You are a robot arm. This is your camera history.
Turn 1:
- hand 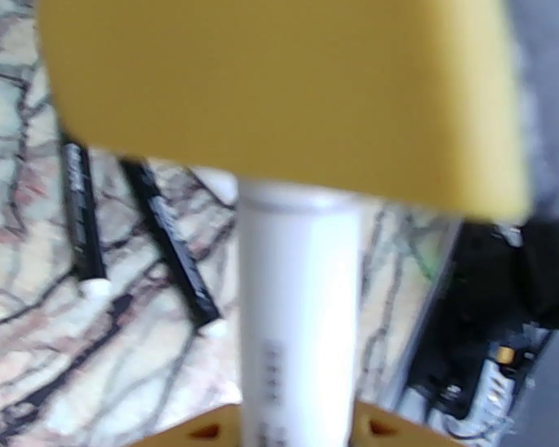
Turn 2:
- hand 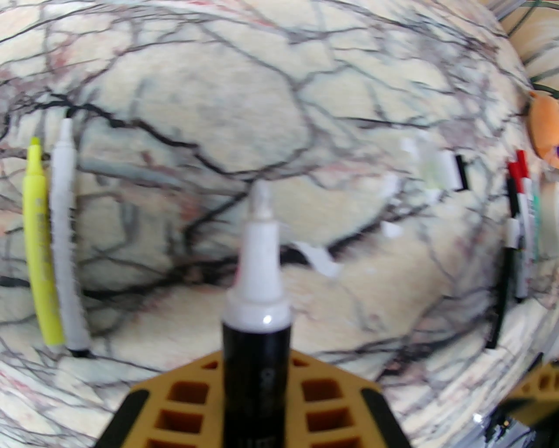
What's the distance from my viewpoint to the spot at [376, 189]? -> About 0.179 metres.
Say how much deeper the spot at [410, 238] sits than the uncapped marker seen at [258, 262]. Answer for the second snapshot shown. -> Close to 0.129 metres.
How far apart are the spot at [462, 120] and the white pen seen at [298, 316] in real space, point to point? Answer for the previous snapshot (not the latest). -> It's about 0.033 metres.
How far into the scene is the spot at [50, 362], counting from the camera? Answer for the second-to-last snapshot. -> Estimated at 0.242 metres.
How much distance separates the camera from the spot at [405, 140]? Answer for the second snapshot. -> I'd say 0.191 metres.
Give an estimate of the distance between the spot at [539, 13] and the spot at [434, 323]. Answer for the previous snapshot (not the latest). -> The distance is about 0.383 metres.
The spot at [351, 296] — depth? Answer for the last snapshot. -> About 0.167 metres.
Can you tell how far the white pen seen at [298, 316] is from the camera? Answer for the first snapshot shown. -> Depth: 0.059 metres.
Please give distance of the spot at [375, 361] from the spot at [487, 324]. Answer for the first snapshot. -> It comes to 0.108 metres.
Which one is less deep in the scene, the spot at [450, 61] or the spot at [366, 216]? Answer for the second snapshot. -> the spot at [366, 216]
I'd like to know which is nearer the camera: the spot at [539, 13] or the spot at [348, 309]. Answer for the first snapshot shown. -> Looks like the spot at [539, 13].
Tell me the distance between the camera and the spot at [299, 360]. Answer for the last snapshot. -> Estimated at 0.078 metres.
